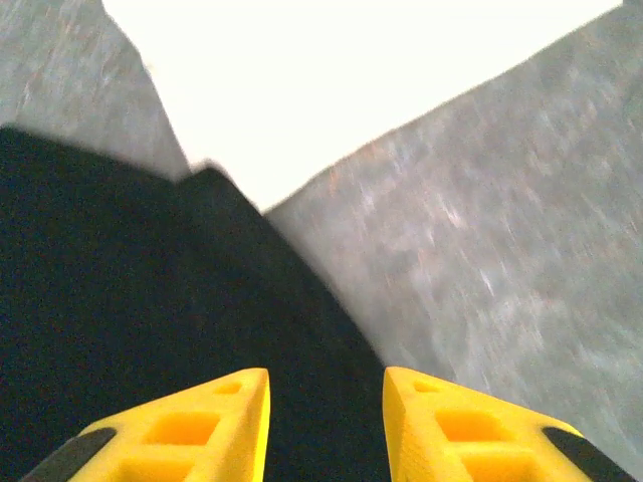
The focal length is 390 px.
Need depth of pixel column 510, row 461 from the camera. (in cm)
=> Looks like 5.8 cm.
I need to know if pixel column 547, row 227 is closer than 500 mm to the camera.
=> Yep.
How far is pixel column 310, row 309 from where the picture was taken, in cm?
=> Pixel column 310, row 309 sits about 23.6 cm away.
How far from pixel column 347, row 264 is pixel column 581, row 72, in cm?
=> The distance is about 17.4 cm.
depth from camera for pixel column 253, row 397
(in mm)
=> Roughly 75 mm.
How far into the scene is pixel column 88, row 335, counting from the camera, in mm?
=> Around 250 mm.
